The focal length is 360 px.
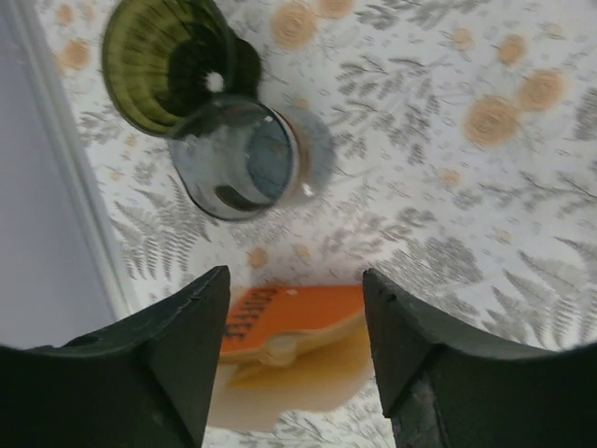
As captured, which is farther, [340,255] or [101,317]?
[101,317]

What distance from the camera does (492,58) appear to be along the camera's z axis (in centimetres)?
28.0

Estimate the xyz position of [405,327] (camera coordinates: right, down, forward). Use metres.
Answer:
(0.026, 0.025, 0.090)

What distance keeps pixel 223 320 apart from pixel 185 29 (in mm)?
248

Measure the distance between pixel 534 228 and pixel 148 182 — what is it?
14.04 inches

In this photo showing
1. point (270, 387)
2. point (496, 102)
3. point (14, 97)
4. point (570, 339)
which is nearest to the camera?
point (270, 387)

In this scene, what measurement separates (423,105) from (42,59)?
39.0 cm

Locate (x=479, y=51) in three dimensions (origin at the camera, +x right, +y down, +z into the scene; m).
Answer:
(0.141, -0.137, 0.281)

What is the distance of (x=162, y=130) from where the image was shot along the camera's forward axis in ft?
0.888

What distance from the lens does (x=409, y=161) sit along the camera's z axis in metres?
0.308

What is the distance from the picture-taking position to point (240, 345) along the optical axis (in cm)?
25.0

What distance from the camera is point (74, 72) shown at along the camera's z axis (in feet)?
1.194

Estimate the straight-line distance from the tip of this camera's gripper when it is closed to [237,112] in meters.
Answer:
0.116

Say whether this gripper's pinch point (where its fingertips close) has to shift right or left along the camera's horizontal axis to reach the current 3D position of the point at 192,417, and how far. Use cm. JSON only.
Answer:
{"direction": "left", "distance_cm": 2.7}

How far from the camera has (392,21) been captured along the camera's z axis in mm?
291

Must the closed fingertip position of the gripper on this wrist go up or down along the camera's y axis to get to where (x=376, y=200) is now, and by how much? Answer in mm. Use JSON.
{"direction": "up", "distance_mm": 43}

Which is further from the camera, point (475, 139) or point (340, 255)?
point (340, 255)

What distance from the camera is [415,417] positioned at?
0.269 ft

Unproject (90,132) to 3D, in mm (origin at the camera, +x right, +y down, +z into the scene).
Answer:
(-217, -99, 373)

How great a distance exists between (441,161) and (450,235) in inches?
2.50

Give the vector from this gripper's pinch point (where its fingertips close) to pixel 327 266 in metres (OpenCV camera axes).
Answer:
(0.028, 0.017, 0.193)

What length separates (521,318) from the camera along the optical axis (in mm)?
312

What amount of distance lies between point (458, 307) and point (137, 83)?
0.328 metres

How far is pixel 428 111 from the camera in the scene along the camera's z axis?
29.8cm

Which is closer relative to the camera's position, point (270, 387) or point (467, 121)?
point (270, 387)

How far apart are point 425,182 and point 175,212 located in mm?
241

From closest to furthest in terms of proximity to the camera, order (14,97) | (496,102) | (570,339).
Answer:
(496,102)
(570,339)
(14,97)
